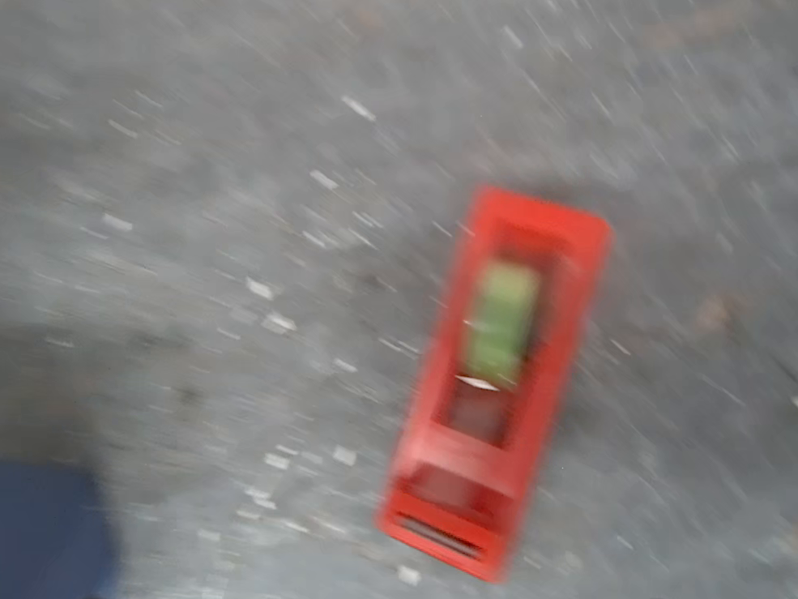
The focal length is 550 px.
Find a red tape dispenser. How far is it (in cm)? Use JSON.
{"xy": [531, 248], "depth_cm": 24.8}
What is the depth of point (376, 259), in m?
0.324
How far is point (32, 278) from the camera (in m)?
0.353
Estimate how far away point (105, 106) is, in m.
0.393
